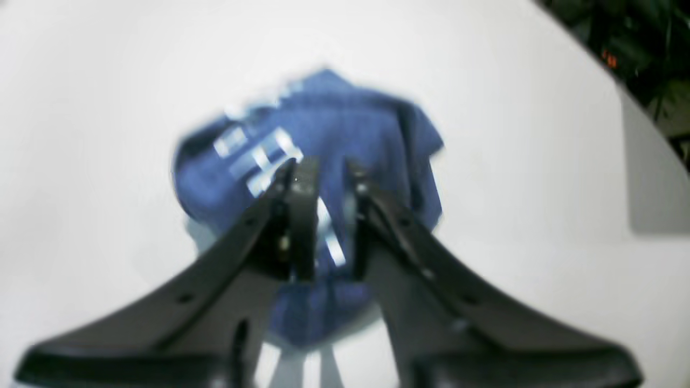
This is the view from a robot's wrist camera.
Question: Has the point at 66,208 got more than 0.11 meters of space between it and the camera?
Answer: yes

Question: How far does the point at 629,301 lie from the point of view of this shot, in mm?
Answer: approximately 230 millimeters

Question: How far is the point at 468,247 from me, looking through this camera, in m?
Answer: approximately 0.236 meters

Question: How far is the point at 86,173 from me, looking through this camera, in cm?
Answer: approximately 21.7 centimeters

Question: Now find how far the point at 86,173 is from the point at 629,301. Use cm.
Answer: approximately 42.9 centimeters

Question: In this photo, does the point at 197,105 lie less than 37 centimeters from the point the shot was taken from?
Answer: yes

